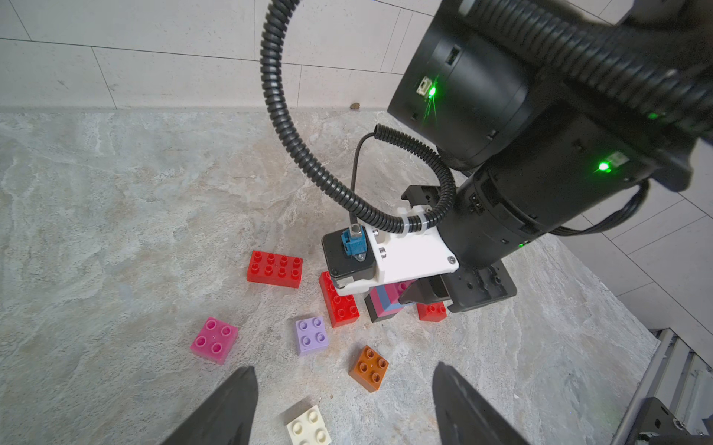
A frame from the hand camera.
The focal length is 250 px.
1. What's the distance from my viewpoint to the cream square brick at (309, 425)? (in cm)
22.3 cm
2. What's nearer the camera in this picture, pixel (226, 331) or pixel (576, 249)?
pixel (226, 331)
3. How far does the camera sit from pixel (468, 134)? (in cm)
12.4 cm
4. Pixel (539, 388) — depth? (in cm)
33.3 cm
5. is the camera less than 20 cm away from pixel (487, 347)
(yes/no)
no
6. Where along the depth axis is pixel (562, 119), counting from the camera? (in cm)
11.5 cm
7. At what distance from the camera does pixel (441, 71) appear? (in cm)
11.4 cm
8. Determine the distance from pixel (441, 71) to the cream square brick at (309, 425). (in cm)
26.6 cm
